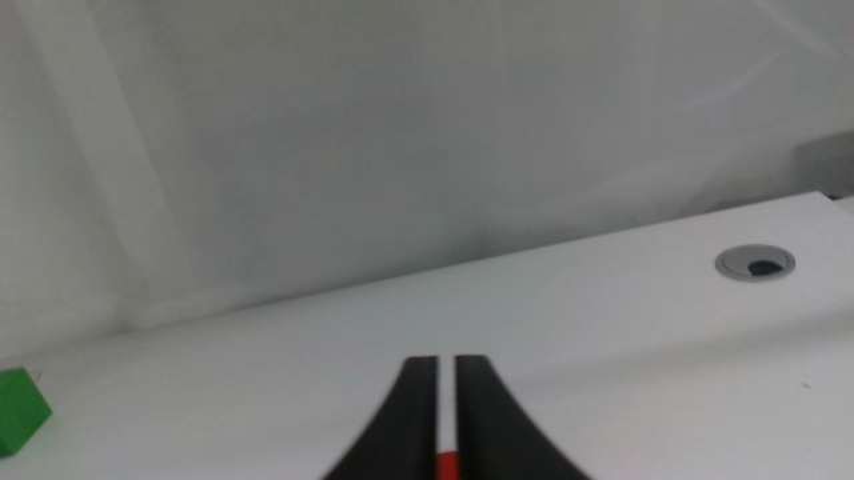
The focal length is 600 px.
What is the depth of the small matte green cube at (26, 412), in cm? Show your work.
Actual size ≈ 5.7 cm
Edges: (26, 371), (26, 442)
Size in pixels = 442 − 371 = 71 px
Depth = focal length × actual size / size in pixels = 600 × 5.7 / 71 = 48.2 cm
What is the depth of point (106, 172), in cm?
57.4
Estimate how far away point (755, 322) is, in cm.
41.7
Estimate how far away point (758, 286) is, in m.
0.45
